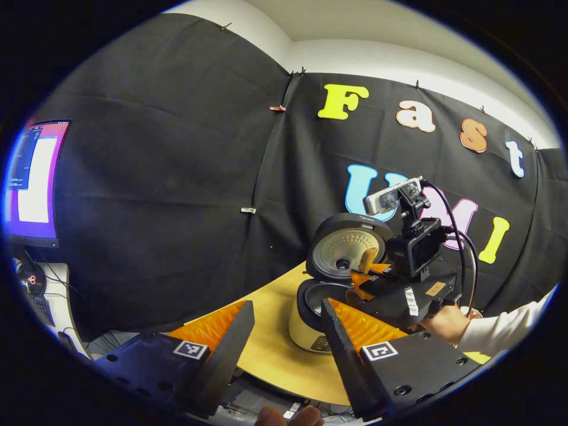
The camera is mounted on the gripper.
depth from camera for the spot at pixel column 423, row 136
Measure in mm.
Maybe 756 millimetres.
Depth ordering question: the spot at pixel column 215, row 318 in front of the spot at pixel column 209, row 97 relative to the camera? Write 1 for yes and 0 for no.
1
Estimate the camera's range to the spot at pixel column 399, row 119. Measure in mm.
812 millimetres.
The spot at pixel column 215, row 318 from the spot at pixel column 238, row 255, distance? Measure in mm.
Roughly 1071 millimetres in a straight line.
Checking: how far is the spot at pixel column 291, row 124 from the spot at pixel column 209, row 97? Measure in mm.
That's roughly 576 millimetres.
